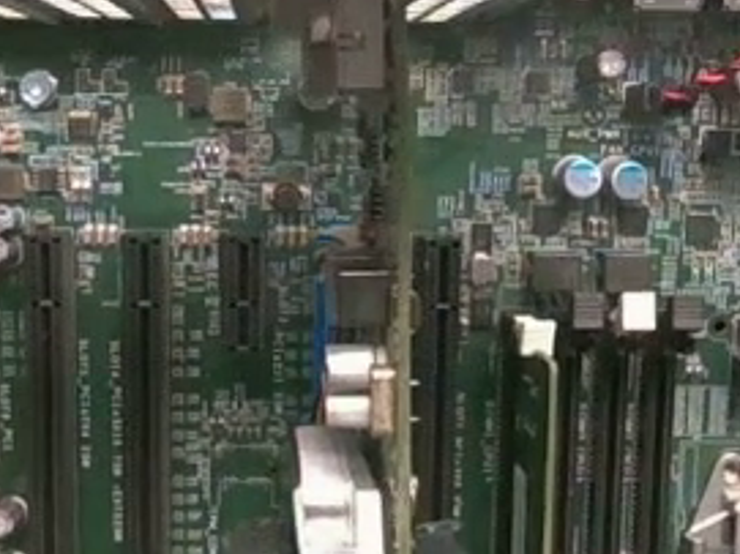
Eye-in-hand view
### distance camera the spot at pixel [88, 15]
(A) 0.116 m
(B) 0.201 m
B

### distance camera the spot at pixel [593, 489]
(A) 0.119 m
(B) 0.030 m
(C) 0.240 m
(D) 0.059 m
C

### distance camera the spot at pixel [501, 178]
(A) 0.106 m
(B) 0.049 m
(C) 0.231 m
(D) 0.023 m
C

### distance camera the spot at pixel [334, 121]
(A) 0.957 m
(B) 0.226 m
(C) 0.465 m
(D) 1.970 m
B

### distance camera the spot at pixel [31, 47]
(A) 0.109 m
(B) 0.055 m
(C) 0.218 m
C

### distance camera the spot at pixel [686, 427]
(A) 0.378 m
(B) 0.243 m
B

